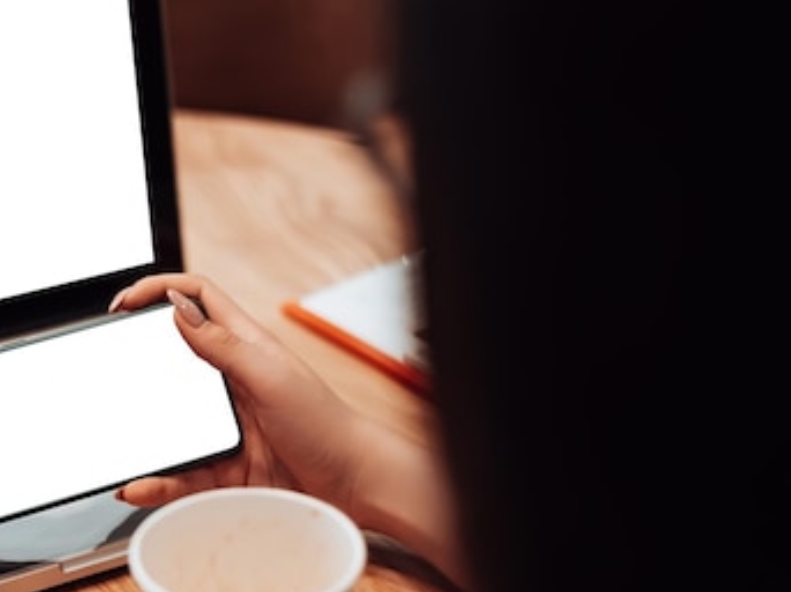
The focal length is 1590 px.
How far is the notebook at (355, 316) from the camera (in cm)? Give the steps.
Edges: (282, 309), (421, 309)
Real size ≈ 9.4 cm
Size in the image = 421 - 282 = 139 px
Distance = focal length * real size / size in the image = 1590 * 9.4 / 139 = 107.5 cm
